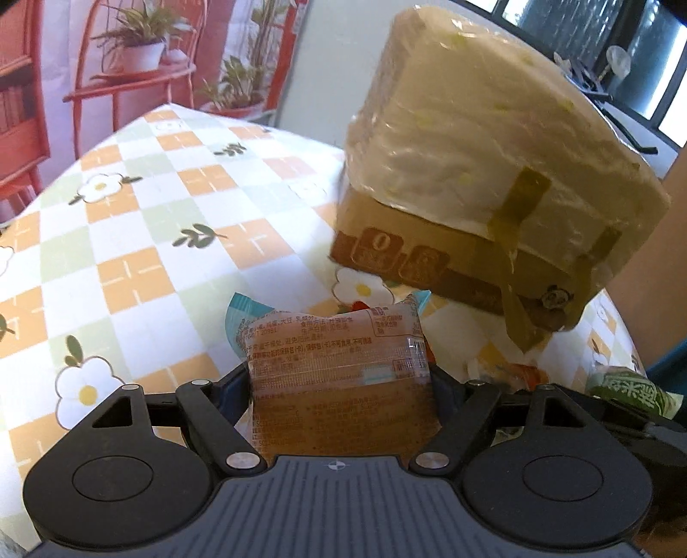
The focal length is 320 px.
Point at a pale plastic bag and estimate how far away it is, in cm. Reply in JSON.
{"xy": [472, 150], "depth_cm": 18.7}
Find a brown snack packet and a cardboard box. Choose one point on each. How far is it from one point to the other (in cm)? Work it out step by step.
Brown snack packet: pixel (339, 344), depth ~ 12.5 cm
Cardboard box: pixel (408, 262), depth ~ 27.0 cm
Gap across the image ~ 7.4 cm
Depth gap = 27.0 - 12.5 = 14.5 cm
Total distance = sqrt(gap across the image**2 + depth gap**2) = sqrt(7.4**2 + 14.5**2) = 16.3 cm
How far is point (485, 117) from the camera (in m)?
0.168
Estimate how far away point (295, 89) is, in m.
1.400
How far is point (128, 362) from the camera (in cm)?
17.2
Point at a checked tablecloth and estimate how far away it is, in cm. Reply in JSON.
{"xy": [129, 258], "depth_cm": 22.0}
